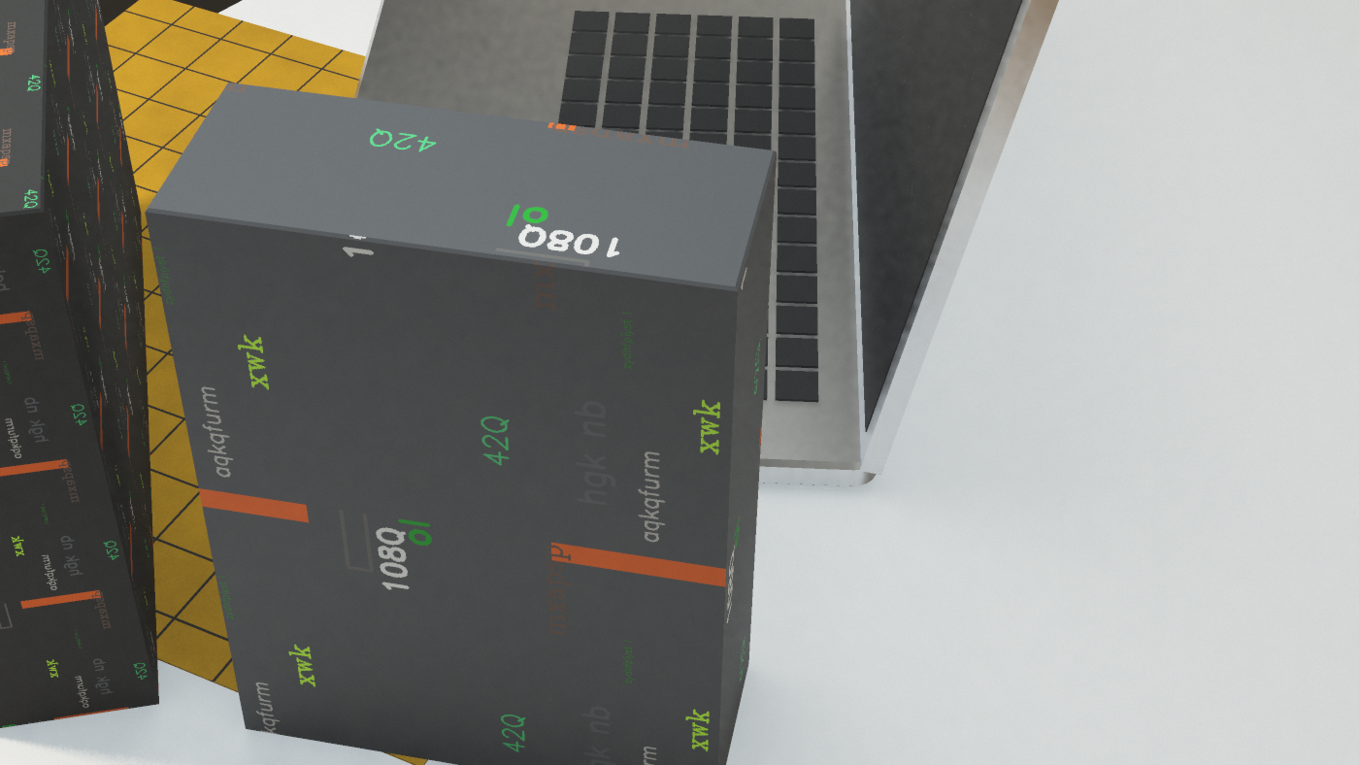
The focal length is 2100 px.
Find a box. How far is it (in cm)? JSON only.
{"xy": [473, 423], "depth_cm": 56.0}
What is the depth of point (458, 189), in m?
0.541
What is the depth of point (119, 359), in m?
0.698
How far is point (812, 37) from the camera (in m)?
0.958
